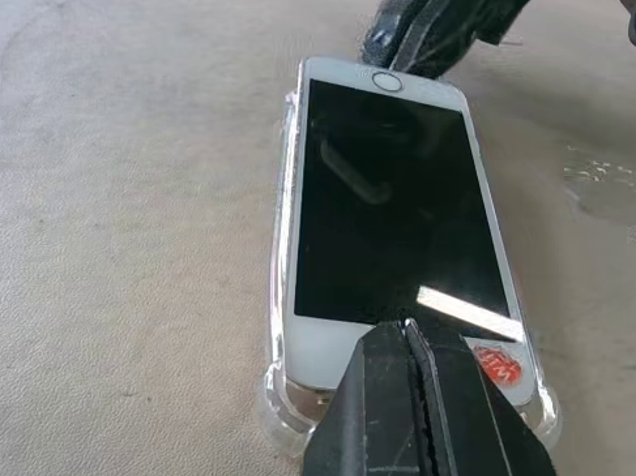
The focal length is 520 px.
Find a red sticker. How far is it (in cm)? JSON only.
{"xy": [504, 371], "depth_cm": 11.1}
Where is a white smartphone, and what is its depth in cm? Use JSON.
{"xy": [388, 248], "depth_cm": 12.7}
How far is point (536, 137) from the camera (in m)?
0.209
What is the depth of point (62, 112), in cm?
15.2
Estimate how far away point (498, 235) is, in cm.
13.8
